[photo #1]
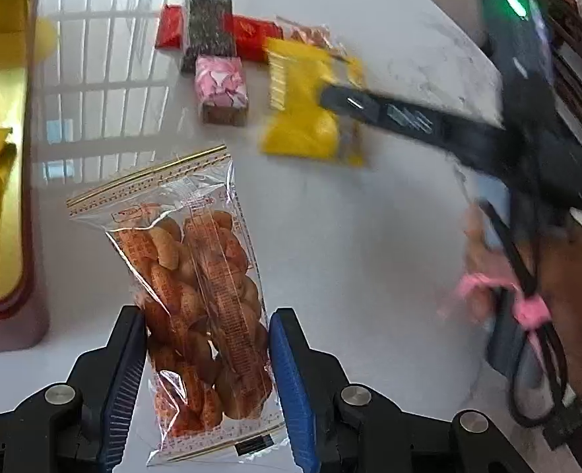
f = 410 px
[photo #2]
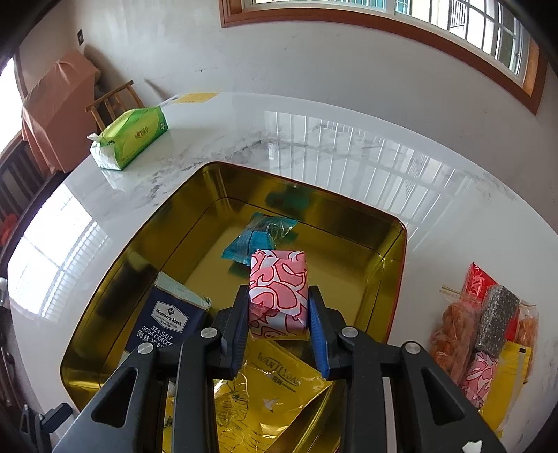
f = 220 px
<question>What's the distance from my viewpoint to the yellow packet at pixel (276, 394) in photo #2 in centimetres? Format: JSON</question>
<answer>{"result_cm": 10}</answer>
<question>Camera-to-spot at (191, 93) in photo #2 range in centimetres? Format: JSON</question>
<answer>{"result_cm": 48}</answer>
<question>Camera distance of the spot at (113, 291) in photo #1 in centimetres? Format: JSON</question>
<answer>{"result_cm": 17}</answer>
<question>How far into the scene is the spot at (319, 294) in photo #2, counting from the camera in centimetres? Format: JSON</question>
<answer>{"result_cm": 11}</answer>
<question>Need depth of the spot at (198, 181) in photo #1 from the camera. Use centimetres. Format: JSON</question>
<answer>{"result_cm": 13}</answer>
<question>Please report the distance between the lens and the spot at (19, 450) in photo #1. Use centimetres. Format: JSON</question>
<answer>{"result_cm": 5}</answer>
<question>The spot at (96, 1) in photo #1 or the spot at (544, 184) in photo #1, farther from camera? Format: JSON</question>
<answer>{"result": "spot at (96, 1) in photo #1"}</answer>
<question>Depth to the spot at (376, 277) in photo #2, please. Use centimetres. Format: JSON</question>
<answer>{"result_cm": 16}</answer>
